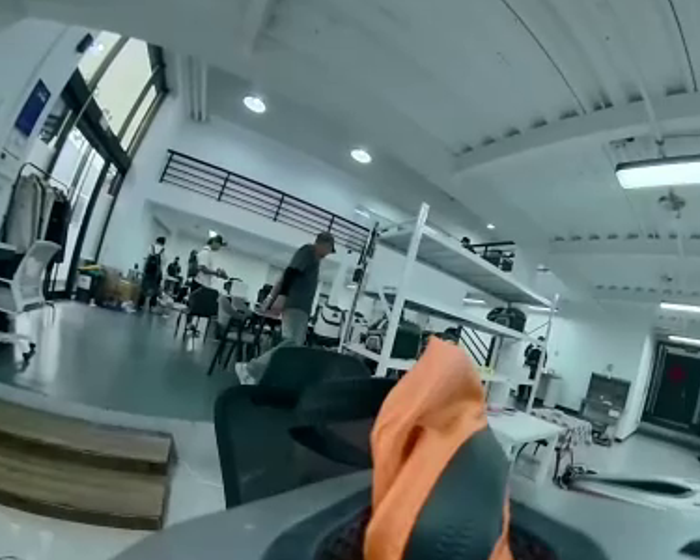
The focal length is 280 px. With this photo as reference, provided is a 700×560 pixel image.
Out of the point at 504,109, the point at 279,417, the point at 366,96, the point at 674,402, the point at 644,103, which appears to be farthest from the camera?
the point at 674,402

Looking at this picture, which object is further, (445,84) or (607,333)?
(607,333)

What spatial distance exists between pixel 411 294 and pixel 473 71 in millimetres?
1484

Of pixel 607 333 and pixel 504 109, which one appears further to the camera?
pixel 607 333

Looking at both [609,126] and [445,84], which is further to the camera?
[445,84]

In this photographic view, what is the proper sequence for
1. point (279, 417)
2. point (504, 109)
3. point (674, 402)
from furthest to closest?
point (674, 402)
point (504, 109)
point (279, 417)

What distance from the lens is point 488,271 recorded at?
2.01 m

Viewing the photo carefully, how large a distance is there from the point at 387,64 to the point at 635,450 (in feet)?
20.52

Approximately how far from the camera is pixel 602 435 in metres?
3.37

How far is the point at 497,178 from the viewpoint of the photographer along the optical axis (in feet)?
8.09

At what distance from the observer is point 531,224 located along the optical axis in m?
2.93

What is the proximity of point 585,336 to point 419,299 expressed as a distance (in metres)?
5.01

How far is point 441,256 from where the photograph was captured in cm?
205.5

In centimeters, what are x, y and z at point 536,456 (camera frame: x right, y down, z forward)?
(222.3, 216.6, 253.0)

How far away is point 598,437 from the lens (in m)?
3.33

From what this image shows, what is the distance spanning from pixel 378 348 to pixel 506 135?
1896 mm

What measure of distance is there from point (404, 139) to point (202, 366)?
310.1 centimetres

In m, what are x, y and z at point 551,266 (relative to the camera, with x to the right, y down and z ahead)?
(2.706, -0.270, 3.228)

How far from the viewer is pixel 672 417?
3.08 meters

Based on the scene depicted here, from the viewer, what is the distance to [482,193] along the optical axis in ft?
8.57

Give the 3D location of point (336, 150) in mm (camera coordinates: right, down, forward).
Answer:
(-343, -2748, 5931)

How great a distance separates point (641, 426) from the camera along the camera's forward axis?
359.2 centimetres

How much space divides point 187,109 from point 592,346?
9852 mm
